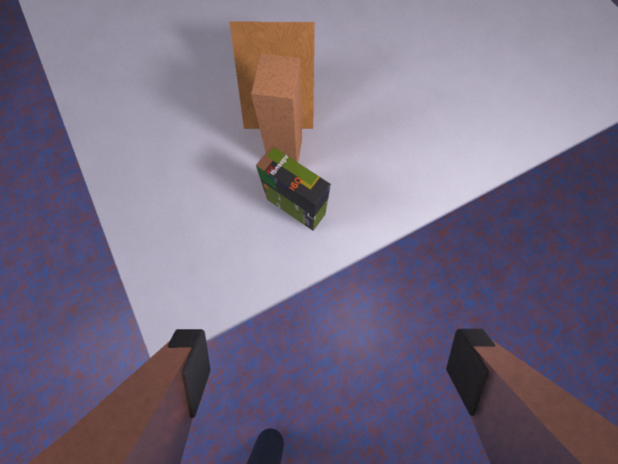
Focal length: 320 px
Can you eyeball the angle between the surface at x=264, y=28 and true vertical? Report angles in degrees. 33
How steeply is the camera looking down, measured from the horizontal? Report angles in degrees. 74
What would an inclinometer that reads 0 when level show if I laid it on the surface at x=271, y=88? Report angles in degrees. 0
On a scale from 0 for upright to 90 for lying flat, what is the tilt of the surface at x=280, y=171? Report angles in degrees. 90
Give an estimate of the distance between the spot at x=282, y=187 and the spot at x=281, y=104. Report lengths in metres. 0.096
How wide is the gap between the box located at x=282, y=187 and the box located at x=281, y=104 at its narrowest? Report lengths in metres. 0.029
